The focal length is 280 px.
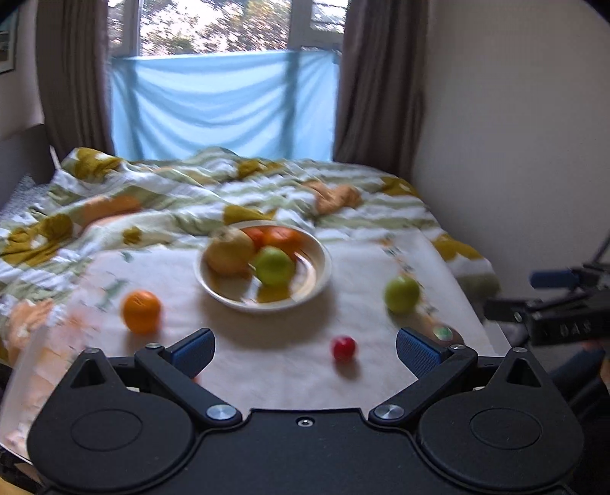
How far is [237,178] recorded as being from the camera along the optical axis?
3.811ft

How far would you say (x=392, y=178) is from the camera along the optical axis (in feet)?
4.112

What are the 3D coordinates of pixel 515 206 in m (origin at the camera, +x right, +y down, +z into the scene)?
(0.686, -0.195, 0.731)

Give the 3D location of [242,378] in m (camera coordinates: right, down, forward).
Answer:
(-0.071, 0.125, 0.294)

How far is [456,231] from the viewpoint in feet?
3.539

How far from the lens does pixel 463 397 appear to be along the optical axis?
0.061 meters

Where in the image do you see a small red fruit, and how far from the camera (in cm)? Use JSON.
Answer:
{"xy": [344, 347], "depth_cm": 31.4}

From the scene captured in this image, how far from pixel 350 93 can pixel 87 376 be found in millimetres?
1529

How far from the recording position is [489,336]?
33.9 centimetres

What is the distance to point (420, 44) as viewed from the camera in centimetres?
101.5

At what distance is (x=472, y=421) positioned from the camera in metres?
0.051

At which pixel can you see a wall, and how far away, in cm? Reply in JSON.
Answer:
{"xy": [514, 133], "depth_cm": 66.9}

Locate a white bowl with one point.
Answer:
(316, 279)

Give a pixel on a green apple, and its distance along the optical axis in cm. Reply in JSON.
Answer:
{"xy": [400, 294], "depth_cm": 37.0}

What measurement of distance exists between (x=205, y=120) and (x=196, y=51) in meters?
0.426

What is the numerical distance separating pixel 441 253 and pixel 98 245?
0.970 meters

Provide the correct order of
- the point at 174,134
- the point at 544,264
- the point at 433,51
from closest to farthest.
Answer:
the point at 544,264
the point at 433,51
the point at 174,134

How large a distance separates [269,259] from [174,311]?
151mm

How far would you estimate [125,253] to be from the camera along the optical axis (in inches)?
17.50

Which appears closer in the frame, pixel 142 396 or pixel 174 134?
pixel 142 396

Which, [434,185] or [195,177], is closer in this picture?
[195,177]
